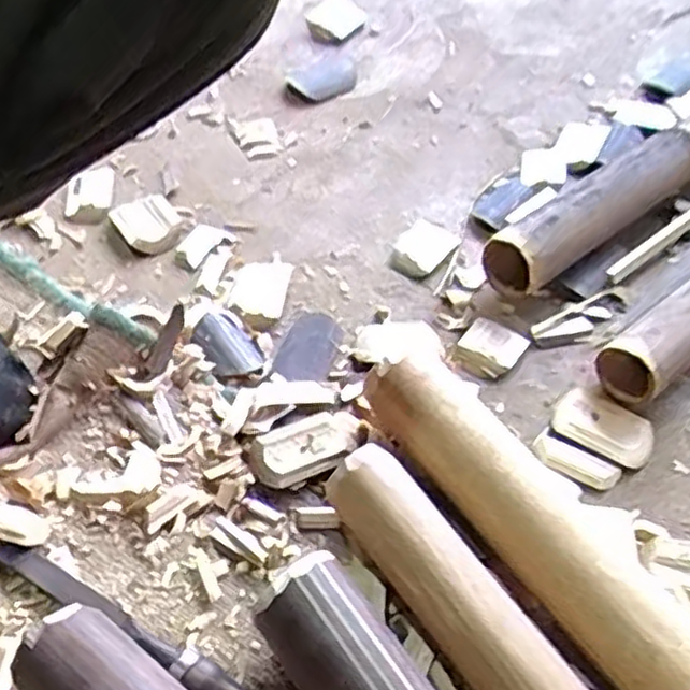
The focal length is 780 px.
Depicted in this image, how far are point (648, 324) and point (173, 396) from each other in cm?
33.4

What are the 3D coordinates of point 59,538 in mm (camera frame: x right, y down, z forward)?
(-178, 121, 471)

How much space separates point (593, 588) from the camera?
15.93 inches

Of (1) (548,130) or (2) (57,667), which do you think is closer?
(2) (57,667)

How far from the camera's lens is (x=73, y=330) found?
21.96 inches

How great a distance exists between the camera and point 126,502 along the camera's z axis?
487mm

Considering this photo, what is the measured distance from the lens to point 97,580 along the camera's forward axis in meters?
0.459

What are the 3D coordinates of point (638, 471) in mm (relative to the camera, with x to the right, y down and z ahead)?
(199, 87, 531)

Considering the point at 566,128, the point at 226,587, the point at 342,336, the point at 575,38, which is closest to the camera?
the point at 226,587

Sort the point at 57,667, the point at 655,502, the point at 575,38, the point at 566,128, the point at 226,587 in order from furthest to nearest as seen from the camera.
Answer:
1. the point at 575,38
2. the point at 566,128
3. the point at 655,502
4. the point at 226,587
5. the point at 57,667

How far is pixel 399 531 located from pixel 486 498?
0.058m

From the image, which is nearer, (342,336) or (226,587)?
(226,587)

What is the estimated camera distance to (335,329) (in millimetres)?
592

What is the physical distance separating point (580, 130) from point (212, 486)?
0.485 metres

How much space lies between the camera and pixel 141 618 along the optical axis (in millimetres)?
447

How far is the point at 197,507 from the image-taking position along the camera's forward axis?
0.489m

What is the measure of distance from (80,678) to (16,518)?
141 millimetres

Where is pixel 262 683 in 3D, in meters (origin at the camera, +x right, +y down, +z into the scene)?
(-0.047, 0.192, 0.421)

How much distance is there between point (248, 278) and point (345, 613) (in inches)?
12.07

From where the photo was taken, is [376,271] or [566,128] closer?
[376,271]

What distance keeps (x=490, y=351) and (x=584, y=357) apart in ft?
0.229

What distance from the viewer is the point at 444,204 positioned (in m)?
0.687

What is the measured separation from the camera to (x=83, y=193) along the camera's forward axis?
0.667 metres
